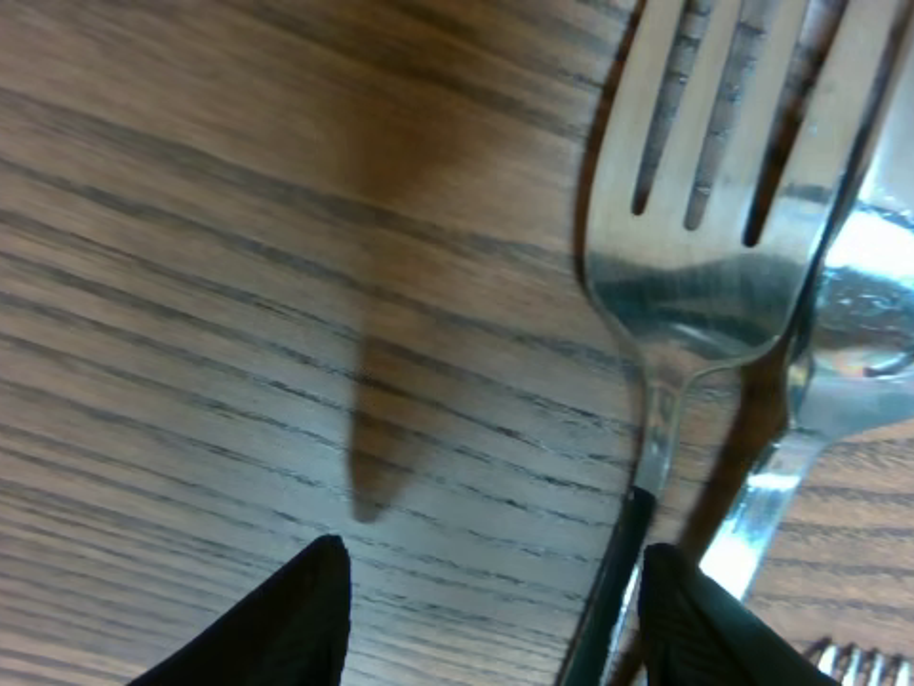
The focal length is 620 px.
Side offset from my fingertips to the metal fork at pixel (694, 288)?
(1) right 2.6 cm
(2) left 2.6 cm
(1) right 2.6 cm
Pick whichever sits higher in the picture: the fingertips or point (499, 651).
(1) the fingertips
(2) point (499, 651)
(1) the fingertips
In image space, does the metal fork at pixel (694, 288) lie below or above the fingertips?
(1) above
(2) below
(1) above
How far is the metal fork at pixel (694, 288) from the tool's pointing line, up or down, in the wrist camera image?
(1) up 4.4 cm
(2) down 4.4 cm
(1) up 4.4 cm
